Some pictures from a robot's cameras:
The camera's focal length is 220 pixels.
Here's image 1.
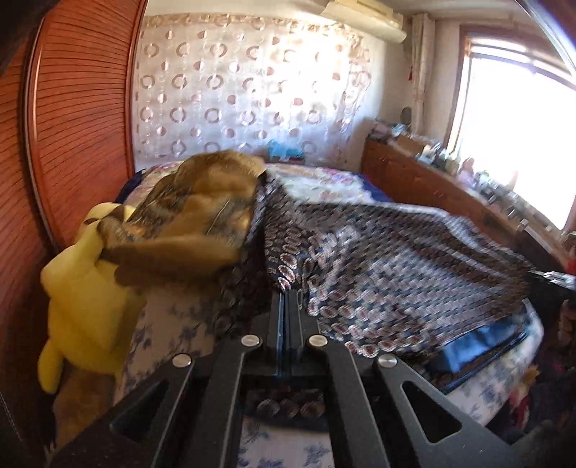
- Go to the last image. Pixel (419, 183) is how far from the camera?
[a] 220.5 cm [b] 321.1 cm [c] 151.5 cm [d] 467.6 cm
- c
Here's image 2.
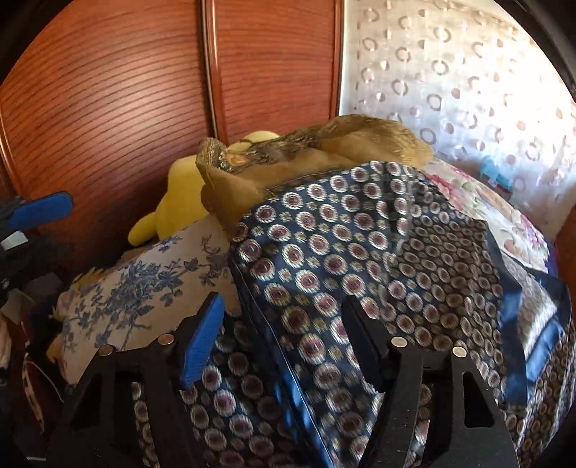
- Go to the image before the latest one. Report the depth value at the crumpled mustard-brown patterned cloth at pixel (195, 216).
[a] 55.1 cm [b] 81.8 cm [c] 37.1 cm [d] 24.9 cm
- d
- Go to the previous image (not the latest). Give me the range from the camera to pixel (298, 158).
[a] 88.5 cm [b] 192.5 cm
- b
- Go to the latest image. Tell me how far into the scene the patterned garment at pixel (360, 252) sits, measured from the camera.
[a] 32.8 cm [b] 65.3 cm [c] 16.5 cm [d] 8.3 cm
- c
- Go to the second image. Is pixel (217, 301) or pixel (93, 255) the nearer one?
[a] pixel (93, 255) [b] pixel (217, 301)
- b
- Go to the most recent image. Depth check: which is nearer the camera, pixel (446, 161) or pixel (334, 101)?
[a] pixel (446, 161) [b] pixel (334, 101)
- b
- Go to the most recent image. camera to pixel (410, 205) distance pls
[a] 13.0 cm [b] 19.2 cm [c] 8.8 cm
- b
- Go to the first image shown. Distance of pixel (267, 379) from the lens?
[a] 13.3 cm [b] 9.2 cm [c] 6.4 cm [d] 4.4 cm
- c
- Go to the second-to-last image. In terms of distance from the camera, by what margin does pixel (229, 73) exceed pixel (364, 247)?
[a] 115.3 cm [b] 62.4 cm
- a
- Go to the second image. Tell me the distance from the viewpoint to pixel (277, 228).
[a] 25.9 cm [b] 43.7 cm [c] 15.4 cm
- c
